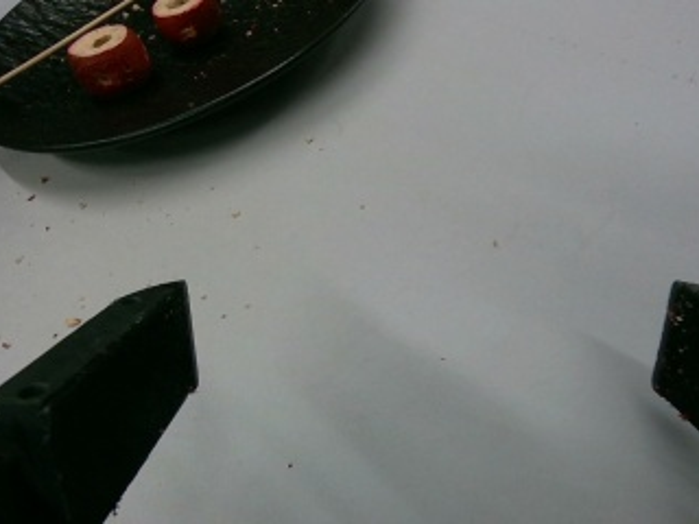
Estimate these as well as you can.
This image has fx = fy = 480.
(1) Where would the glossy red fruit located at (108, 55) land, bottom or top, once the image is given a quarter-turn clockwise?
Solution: Top
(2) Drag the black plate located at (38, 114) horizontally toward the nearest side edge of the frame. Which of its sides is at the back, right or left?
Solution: Right
